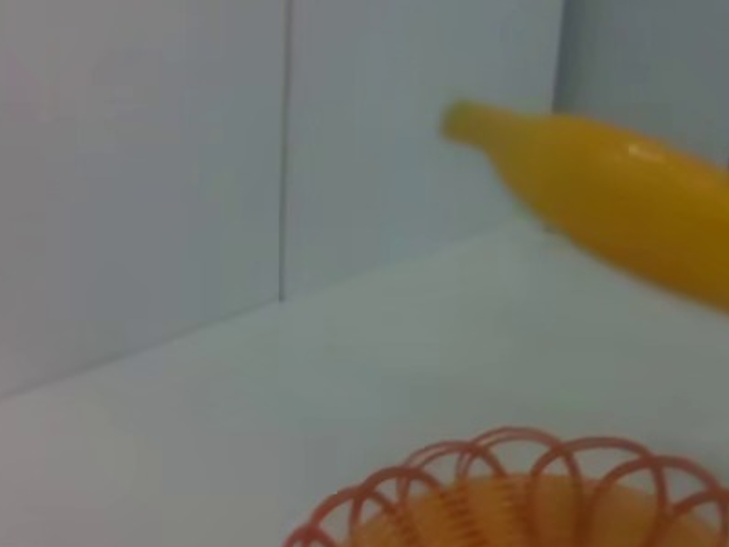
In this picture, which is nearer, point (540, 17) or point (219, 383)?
point (219, 383)

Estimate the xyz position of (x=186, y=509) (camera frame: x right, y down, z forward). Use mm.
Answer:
(-70, 94, 441)

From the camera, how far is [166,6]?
1.847ft

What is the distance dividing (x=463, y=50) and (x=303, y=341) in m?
0.297

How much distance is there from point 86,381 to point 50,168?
0.110 meters

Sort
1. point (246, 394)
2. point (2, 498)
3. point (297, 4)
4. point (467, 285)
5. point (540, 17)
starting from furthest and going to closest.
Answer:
point (540, 17)
point (467, 285)
point (297, 4)
point (246, 394)
point (2, 498)

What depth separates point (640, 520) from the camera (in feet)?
1.243

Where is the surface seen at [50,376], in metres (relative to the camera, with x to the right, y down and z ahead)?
(-0.156, 0.051, 0.557)

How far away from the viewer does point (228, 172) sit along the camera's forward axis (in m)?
0.632

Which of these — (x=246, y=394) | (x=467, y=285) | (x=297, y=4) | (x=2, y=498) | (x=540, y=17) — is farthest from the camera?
(x=540, y=17)

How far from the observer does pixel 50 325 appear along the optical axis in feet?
1.800

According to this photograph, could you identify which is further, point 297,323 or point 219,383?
point 297,323

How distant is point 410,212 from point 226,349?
0.240 m

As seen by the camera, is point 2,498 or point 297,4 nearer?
point 2,498

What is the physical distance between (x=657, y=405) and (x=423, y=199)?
30.3cm

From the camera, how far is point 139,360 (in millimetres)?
596

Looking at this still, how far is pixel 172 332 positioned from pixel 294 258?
0.362ft

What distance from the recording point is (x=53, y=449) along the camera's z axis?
486mm

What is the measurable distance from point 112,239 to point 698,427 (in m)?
0.308

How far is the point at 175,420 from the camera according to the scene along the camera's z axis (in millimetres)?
522

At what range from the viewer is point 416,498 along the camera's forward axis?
36.7 centimetres

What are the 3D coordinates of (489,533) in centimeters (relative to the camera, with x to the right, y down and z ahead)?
(4.2, 8.8, 37.4)

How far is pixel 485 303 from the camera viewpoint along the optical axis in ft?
2.361
